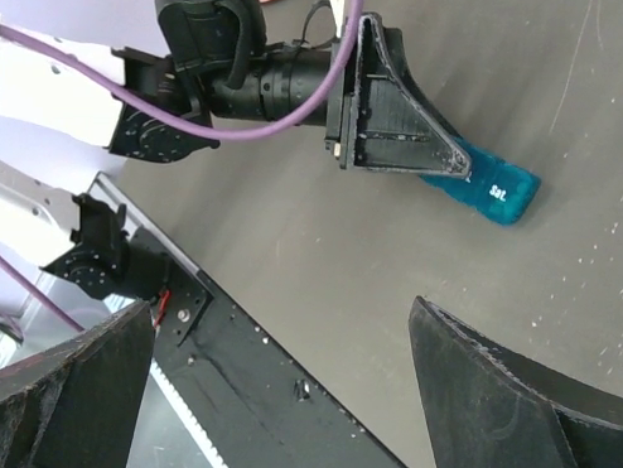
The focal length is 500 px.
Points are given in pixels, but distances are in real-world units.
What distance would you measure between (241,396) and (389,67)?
321 mm

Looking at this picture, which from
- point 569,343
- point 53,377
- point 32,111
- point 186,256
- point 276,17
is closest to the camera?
point 53,377

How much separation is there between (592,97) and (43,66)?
1.277ft

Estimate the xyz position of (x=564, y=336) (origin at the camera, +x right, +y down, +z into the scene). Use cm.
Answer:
(16.4, 6.6, 32.3)

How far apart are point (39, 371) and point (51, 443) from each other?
13 mm

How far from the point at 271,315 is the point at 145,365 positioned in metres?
0.346

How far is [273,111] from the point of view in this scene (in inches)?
14.85

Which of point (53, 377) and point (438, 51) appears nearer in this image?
point (53, 377)

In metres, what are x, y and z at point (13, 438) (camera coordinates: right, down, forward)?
(-0.044, 0.030, 0.070)

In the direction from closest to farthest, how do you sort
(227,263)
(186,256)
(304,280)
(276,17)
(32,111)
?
(32,111) → (304,280) → (227,263) → (186,256) → (276,17)

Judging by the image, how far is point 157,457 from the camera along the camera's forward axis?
1.660 feet

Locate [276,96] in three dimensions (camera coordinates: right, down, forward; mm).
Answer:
(-26, -102, 367)

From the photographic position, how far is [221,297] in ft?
1.746

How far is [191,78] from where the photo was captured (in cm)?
36.2

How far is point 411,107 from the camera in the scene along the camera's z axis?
1.077 ft

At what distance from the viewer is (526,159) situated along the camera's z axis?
379 millimetres

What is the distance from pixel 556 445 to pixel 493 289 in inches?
12.08

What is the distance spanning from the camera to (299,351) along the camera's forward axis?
447 mm

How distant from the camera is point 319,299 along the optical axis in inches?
17.85

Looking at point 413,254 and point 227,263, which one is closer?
point 413,254

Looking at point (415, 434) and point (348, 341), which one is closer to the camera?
point (415, 434)

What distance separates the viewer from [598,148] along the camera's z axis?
34.9cm

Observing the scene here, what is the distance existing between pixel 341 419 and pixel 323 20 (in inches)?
17.33
